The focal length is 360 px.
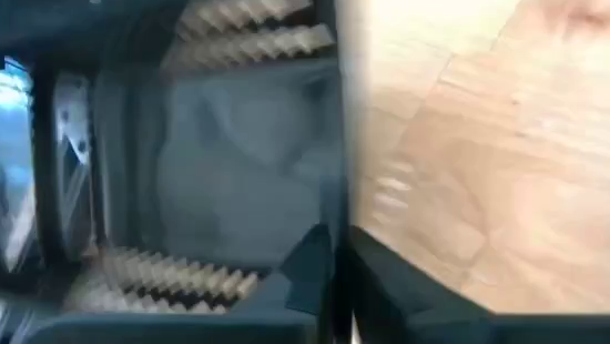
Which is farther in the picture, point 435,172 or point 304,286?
point 435,172

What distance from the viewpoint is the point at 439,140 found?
12.6 cm

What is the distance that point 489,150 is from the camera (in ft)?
0.38

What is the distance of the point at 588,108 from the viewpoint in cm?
10.1

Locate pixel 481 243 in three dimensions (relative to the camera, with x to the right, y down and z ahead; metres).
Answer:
(0.056, 0.023, 0.113)

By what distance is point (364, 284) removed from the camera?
8.1cm

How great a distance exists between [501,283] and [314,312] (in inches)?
3.01

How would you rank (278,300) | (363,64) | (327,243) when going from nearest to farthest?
(278,300), (327,243), (363,64)

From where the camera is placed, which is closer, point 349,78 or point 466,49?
point 466,49

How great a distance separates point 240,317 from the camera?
0.117 feet

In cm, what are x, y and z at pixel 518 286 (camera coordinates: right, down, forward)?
(6.3, 3.4, 10.5)

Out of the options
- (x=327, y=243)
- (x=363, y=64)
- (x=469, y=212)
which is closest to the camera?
(x=327, y=243)

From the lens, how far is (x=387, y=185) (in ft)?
0.45

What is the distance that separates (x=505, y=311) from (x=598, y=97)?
0.219 feet

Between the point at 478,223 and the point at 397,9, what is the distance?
0.291 feet

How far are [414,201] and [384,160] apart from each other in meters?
0.02

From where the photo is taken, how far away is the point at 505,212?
0.11 meters

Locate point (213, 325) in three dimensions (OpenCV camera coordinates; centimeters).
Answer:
(-0.9, 1.5, 3.4)

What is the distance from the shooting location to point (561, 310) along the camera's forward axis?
98 mm

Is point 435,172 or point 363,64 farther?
point 363,64

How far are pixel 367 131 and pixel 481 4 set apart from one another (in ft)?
0.19

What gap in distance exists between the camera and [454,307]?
0.06 m

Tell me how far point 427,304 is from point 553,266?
64mm
